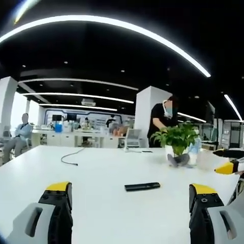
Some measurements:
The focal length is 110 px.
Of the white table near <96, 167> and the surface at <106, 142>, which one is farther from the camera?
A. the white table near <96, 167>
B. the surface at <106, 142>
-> B. the surface at <106, 142>
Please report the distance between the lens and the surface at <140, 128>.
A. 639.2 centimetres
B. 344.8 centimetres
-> B. 344.8 centimetres
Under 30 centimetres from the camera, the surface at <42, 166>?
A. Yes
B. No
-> B. No
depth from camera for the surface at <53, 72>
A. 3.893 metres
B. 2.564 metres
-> B. 2.564 metres
